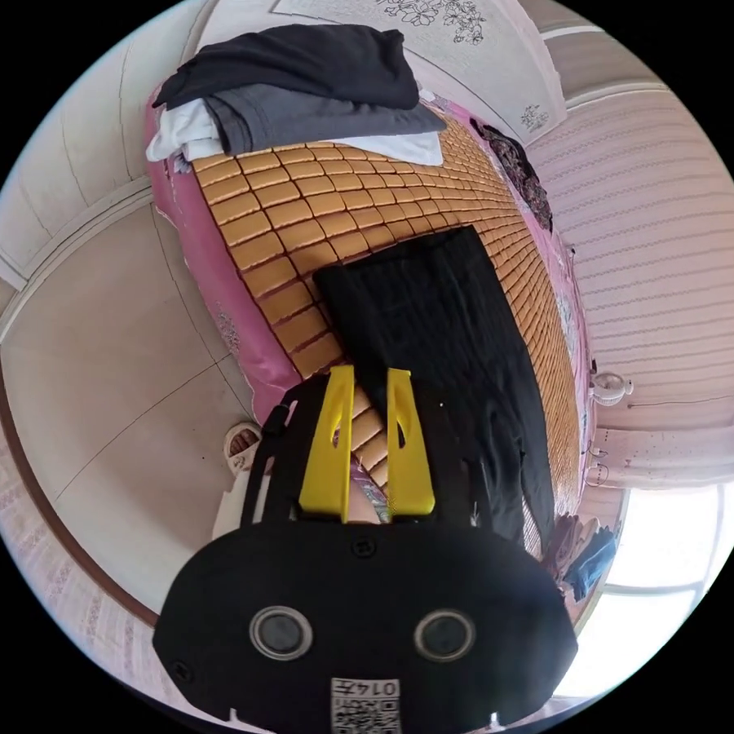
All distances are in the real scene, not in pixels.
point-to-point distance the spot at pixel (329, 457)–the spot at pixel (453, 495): 4 centimetres
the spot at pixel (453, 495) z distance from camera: 6 centimetres
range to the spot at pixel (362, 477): 20 centimetres
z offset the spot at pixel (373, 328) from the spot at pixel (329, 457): 12 centimetres
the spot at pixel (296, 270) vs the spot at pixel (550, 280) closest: the spot at pixel (296, 270)
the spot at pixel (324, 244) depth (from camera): 19 centimetres
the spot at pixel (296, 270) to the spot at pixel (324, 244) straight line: 4 centimetres
